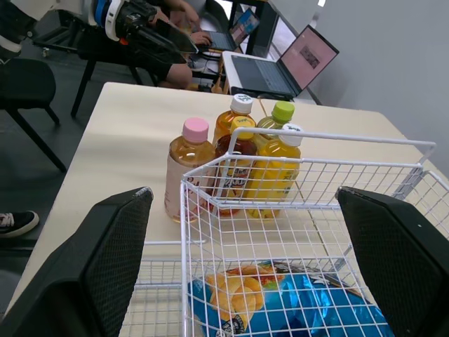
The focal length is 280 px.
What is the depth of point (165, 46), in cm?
36.6
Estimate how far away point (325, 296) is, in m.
0.253
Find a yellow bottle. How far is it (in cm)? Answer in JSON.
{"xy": [267, 189], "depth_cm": 37.1}
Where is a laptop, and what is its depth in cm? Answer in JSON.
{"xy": [284, 77], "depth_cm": 127.1}
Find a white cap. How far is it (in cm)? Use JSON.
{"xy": [242, 102], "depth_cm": 40.1}
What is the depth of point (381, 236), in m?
0.076
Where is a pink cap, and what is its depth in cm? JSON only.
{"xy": [195, 129], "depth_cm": 33.0}
